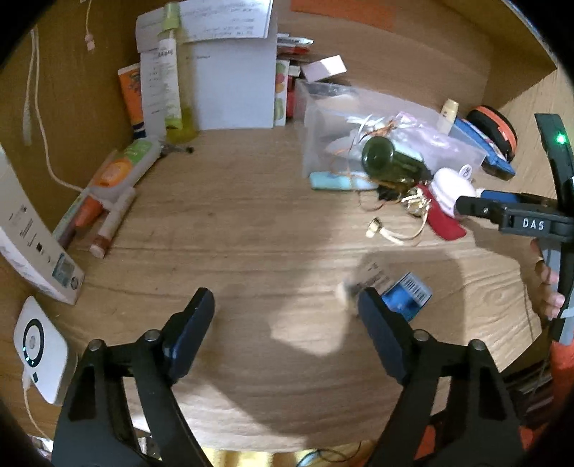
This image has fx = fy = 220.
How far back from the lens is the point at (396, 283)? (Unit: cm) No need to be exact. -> That's 14 cm.
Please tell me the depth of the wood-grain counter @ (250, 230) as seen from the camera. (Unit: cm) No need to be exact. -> It's about 17 cm away.
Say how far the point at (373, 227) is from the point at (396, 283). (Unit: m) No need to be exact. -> It comes to 0.06 m.
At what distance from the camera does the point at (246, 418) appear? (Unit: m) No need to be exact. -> It's roughly 0.09 m from the lens.
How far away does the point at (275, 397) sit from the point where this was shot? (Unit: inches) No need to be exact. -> Depth: 4 in.
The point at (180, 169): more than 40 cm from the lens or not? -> Nope
